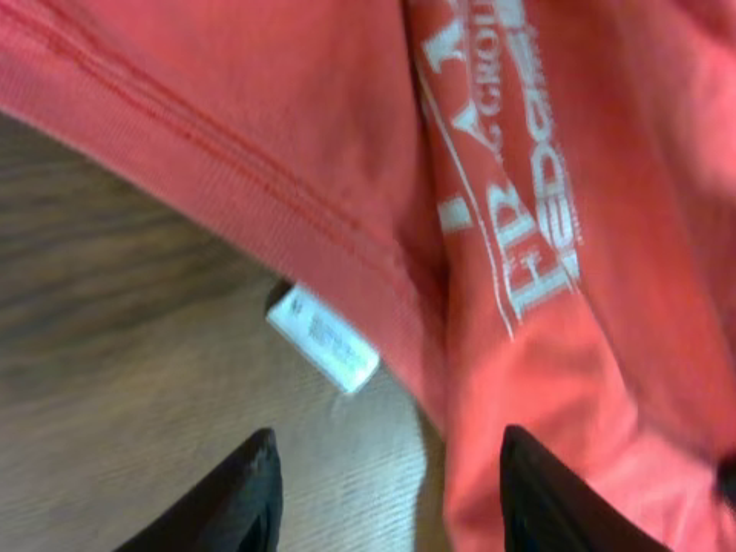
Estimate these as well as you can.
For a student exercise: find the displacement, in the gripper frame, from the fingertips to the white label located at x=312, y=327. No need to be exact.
21mm to the left / 0mm up / 45mm forward
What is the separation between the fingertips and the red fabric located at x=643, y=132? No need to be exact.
167mm
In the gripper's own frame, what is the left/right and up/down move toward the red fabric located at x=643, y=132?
99mm to the right / 38mm up
